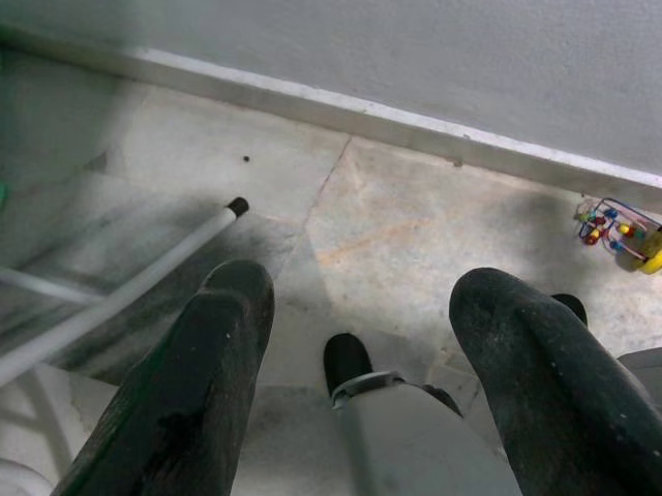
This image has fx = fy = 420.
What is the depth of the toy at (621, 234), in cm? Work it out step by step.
Real size ≈ 7.5 cm
Endpoints: (613, 252), (634, 209)
Apparent size = √((634 − 613)² + (252 − 209)²) = 48 px
Distance = focal length × real size / apparent size = 420 × 7.5 / 48 = 65.6 cm
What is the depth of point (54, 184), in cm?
75.2
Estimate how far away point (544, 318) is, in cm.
7.0
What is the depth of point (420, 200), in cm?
67.5
